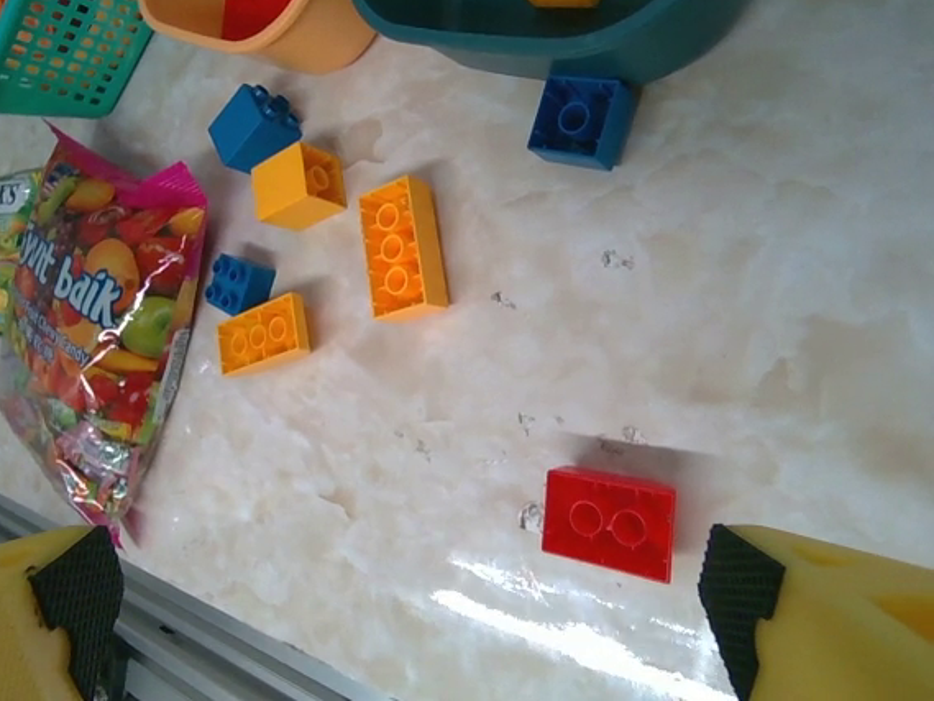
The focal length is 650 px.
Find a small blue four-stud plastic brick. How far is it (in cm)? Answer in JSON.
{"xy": [585, 114], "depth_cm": 26.0}
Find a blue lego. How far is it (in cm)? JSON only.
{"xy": [242, 283], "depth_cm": 37.2}
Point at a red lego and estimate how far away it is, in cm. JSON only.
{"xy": [611, 521], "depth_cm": 23.5}
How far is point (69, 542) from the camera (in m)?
0.082
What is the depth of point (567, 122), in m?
0.265
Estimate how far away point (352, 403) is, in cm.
34.0
